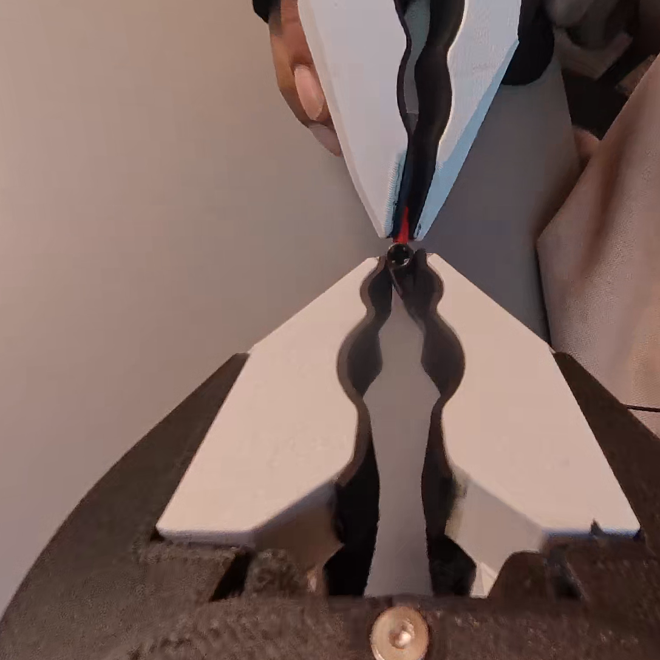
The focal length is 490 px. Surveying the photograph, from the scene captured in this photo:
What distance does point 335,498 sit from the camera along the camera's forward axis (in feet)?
0.233

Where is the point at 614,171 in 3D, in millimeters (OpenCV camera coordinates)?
(145, -81, 223)

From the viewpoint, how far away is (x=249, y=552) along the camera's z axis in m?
0.067

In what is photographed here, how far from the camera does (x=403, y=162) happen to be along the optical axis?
126 millimetres

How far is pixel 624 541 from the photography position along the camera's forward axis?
6.0 cm

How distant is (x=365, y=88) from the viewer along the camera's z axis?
120mm

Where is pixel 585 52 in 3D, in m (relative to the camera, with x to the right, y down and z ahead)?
(0.198, -0.214, 0.337)

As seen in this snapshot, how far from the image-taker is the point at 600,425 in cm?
7.5

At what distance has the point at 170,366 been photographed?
0.181 m

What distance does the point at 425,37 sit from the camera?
14.9cm

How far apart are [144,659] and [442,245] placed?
205 millimetres

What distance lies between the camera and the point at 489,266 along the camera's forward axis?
0.768 ft

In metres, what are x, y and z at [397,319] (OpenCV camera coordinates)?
(0.032, -0.006, 0.211)
